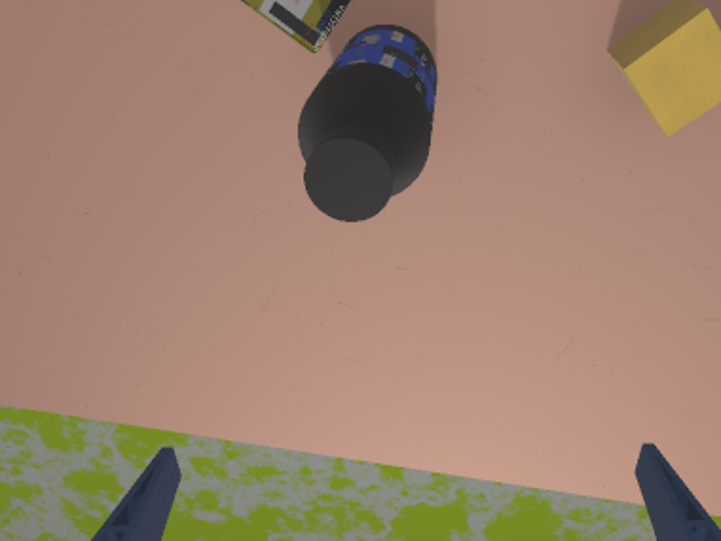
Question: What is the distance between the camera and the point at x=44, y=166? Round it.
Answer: 0.39 m.

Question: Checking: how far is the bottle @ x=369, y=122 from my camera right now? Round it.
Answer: 0.23 m.

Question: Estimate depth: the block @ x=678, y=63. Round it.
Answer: 0.28 m.

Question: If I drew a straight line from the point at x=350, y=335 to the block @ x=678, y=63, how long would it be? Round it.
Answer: 0.25 m.

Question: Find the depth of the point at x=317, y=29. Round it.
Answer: 0.33 m.

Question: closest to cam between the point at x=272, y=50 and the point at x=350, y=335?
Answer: The point at x=272, y=50.

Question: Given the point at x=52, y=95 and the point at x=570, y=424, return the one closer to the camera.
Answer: The point at x=52, y=95.

